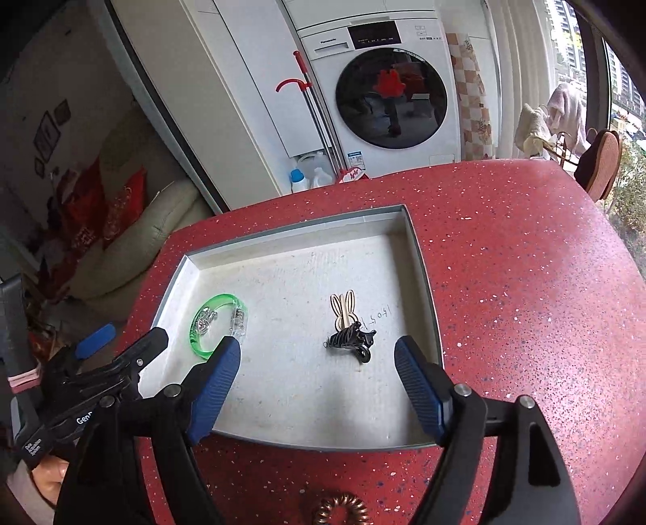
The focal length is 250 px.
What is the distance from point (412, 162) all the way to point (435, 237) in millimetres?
1040

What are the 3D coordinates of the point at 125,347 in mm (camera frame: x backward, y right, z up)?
(-303, -309, -116)

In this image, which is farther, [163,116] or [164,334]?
[163,116]

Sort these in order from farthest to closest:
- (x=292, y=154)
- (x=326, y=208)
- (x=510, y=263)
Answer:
(x=292, y=154)
(x=326, y=208)
(x=510, y=263)

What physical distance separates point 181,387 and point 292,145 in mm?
1252

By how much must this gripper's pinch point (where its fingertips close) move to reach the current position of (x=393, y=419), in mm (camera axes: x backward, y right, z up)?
(-20, 53, -65)

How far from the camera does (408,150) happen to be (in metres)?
1.020

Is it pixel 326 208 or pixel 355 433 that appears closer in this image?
pixel 355 433

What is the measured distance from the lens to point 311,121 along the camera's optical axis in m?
1.001

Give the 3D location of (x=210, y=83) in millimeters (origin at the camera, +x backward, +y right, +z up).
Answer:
(-601, -359, 656)

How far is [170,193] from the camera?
88.0 centimetres

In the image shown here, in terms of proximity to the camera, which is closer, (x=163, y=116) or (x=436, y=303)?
(x=436, y=303)

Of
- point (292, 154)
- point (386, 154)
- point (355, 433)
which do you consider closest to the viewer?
point (355, 433)

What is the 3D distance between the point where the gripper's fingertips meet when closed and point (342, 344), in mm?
67

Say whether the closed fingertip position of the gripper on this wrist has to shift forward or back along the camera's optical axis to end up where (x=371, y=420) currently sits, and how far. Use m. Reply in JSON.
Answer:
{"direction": "forward", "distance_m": 0.024}

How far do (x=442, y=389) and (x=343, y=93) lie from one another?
1122 millimetres

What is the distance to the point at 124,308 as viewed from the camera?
1.024 m

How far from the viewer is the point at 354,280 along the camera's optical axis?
0.774 ft

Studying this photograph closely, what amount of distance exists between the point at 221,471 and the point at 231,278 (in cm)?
22.3

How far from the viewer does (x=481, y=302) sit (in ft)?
0.588

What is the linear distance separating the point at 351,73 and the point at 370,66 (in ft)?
0.278

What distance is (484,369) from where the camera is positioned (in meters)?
0.147

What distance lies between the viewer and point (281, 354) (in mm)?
211

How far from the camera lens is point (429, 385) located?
2.96 inches

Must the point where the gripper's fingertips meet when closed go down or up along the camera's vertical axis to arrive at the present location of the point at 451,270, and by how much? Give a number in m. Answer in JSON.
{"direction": "up", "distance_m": 0.041}

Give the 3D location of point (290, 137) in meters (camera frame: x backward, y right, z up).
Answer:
(-1.082, -0.127, 0.677)

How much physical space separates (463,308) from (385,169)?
3.655ft
